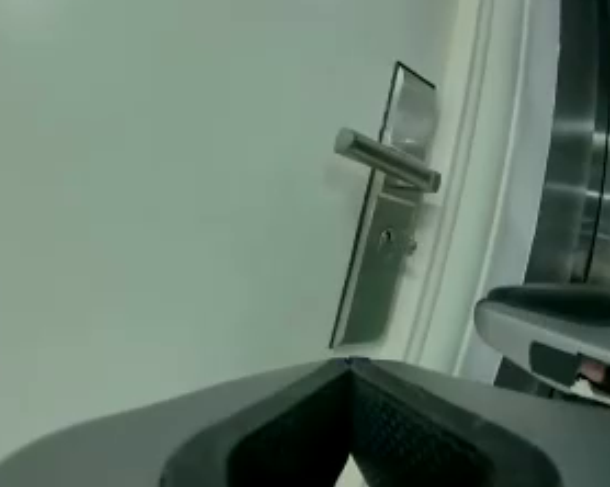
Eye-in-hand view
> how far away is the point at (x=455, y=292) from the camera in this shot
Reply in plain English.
393 mm from the camera.
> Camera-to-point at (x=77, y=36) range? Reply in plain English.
Roughly 192 mm from the viewpoint.
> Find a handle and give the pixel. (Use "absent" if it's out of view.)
(x=385, y=159)
